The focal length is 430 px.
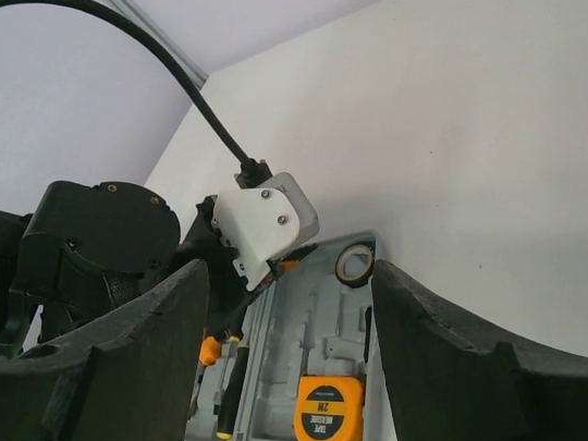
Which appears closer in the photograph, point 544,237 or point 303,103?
point 544,237

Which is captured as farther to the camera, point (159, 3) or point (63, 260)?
point (159, 3)

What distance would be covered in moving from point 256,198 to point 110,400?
0.640 ft

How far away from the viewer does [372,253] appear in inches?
15.36

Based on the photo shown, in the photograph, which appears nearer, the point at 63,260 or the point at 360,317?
the point at 63,260

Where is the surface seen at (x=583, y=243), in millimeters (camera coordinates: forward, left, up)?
(301, -207, -16)

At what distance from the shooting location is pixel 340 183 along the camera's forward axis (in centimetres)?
49.8

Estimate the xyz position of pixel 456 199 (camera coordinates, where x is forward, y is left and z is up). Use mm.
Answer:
(387, -149, 19)

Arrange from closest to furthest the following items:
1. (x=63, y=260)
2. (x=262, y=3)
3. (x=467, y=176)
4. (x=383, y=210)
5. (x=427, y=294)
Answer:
(x=427, y=294) < (x=63, y=260) < (x=467, y=176) < (x=383, y=210) < (x=262, y=3)

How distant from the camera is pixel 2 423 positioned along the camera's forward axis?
0.157ft

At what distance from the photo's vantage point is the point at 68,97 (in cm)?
83.5

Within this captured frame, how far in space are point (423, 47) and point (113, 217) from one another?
0.477m

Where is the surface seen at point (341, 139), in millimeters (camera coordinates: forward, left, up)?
(544, -60, 103)

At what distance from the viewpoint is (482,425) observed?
0.211ft

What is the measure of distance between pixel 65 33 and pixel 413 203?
79.0cm

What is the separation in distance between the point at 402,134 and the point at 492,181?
0.438 ft

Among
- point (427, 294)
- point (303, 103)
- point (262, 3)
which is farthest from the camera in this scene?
point (262, 3)

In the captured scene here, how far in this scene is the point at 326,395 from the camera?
1.088ft

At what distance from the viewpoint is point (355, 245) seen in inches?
16.09

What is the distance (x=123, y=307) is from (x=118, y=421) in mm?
31

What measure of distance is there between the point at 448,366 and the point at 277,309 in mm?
359

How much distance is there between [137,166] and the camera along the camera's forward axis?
94.1 cm

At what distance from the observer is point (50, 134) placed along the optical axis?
0.810 meters
